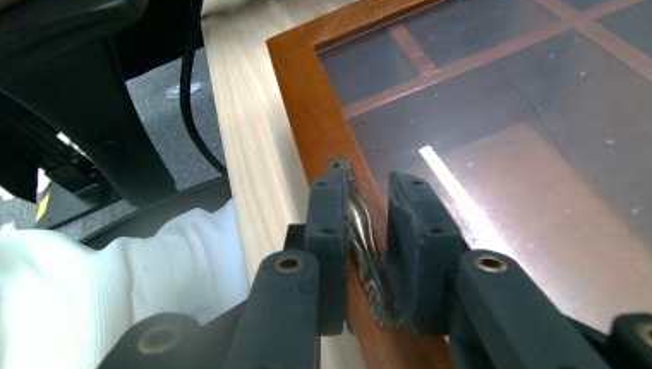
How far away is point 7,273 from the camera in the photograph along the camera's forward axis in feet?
0.838

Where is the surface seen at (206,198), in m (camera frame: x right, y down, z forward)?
(-0.135, 0.016, 0.426)

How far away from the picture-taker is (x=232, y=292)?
0.264 metres

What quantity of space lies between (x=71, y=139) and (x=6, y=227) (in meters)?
1.409

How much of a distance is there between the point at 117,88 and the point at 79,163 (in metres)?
1.196

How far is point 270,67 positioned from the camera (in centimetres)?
29.9

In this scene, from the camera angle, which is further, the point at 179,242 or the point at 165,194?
the point at 165,194

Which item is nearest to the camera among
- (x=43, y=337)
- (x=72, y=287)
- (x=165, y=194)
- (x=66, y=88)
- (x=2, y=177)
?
(x=43, y=337)

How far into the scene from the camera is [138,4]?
0.302 m

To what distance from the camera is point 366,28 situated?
0.216 metres

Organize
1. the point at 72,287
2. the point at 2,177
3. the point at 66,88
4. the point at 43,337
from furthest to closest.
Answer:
1. the point at 2,177
2. the point at 66,88
3. the point at 72,287
4. the point at 43,337

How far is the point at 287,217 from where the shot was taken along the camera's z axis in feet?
0.689

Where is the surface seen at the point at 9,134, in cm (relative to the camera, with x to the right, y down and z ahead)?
(-99.3, -15.6, 117.9)

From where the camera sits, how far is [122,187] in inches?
18.23

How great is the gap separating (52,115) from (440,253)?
0.410 m

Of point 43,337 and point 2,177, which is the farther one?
point 2,177

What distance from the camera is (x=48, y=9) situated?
0.284m

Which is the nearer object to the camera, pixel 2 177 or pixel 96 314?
pixel 96 314

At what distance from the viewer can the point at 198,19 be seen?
38.0 cm

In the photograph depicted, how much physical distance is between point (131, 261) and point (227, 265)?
0.079 m

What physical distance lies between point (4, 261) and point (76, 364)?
0.105m

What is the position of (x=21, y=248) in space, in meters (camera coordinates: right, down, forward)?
(-0.223, 0.047, 0.276)

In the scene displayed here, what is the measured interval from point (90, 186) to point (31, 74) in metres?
1.251
